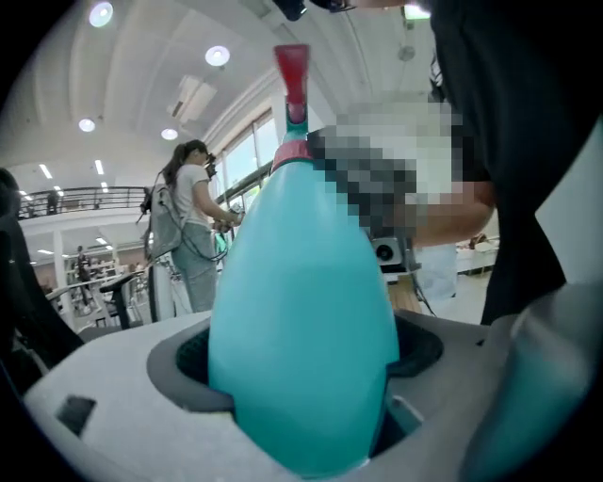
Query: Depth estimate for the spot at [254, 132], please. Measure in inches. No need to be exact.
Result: roughly 127 in
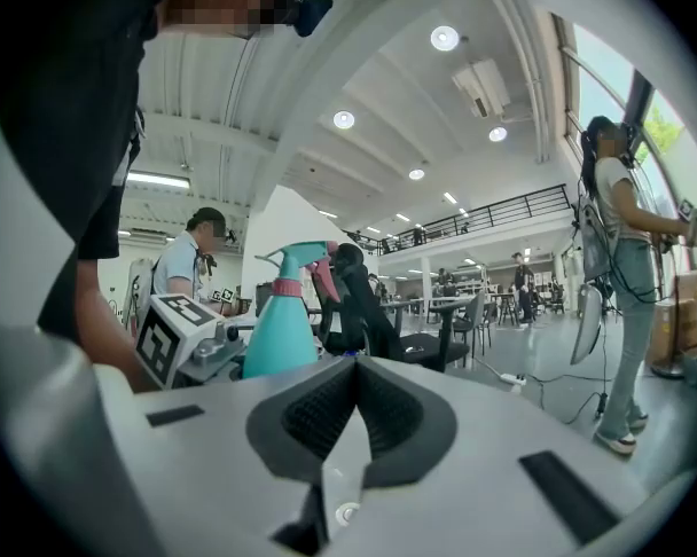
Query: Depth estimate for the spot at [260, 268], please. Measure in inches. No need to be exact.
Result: roughly 118 in
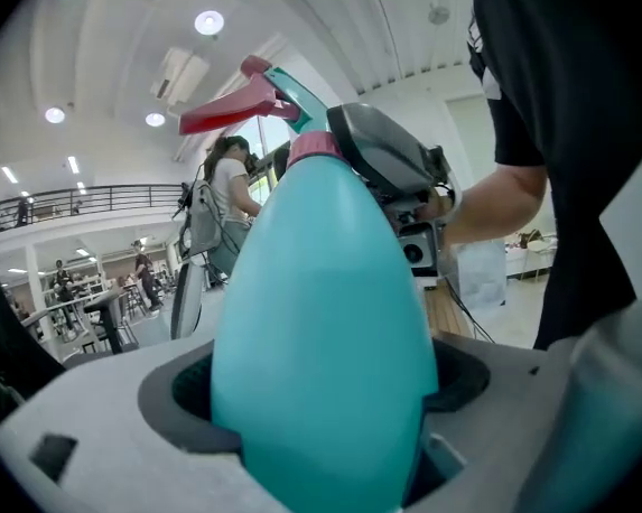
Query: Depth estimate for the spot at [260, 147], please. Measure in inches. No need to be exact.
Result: roughly 124 in
